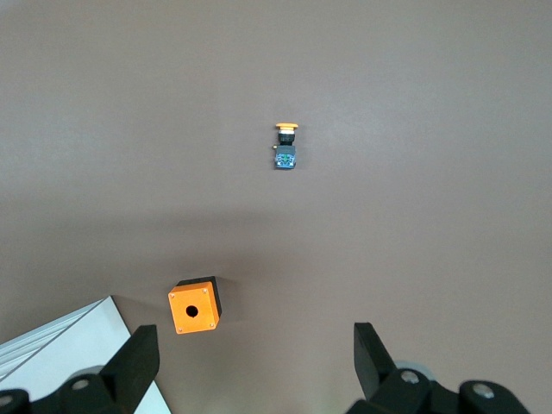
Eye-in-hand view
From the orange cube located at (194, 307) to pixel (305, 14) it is 55 centimetres.
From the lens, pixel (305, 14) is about 57 centimetres away.
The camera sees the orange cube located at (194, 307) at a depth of 60 centimetres.
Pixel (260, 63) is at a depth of 58 centimetres.
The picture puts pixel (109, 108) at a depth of 60 centimetres.
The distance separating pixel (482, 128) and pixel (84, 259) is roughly 78 centimetres.
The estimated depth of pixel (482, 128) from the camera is 59 centimetres.
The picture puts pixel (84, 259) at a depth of 64 centimetres.
